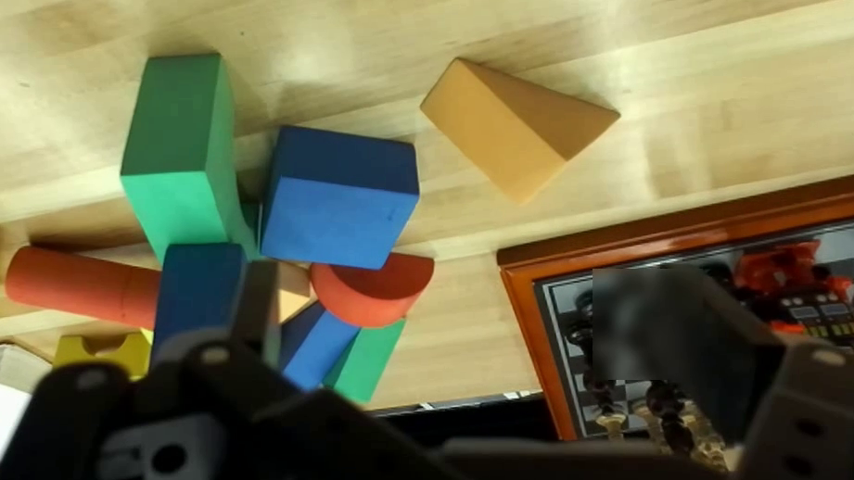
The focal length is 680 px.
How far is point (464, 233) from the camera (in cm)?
44.7
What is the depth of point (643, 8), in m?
0.309
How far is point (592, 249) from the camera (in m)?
0.442
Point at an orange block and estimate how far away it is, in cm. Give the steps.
Pixel: (520, 126)
Edge pixels: (468, 61), (567, 160)
Apparent size = sqrt((567 - 468)^2 + (160 - 61)^2) = 140 px
True size: about 6.7 cm
Depth = focal length * true size / apparent size = 680 * 6.7 / 140 = 32.5 cm
